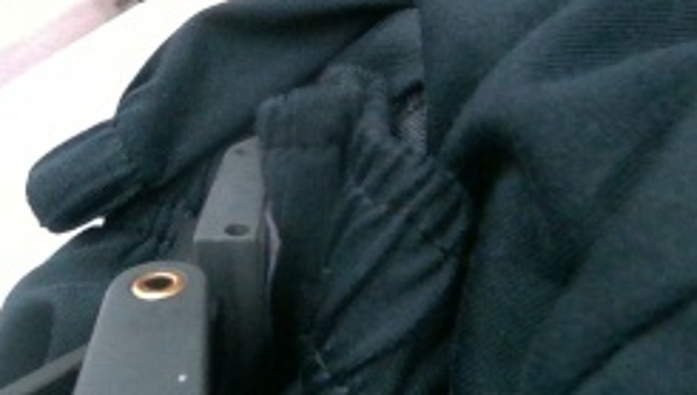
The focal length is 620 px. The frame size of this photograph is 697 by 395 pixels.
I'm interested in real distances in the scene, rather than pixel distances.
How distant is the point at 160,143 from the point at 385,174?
0.045 meters

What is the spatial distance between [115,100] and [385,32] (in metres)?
0.394

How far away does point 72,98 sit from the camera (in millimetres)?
454

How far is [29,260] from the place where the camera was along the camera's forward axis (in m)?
0.344

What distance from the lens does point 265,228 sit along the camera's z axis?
0.087 meters

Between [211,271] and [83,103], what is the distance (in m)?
0.416

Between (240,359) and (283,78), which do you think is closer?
(240,359)

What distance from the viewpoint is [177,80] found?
10.5 cm

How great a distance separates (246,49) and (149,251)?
0.039m

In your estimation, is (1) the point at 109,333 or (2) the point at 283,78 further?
(2) the point at 283,78

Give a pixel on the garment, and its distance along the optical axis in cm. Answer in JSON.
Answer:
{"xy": [561, 157], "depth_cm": 6.8}

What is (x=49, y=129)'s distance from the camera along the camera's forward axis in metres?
0.427

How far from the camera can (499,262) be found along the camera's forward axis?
0.073 meters

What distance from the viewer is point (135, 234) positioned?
106 mm

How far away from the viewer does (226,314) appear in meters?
0.082

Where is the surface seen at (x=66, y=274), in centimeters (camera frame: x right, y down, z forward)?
(-4.5, 1.2, 9.8)

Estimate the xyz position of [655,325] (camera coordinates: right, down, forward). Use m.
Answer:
(0.027, 0.011, 0.058)
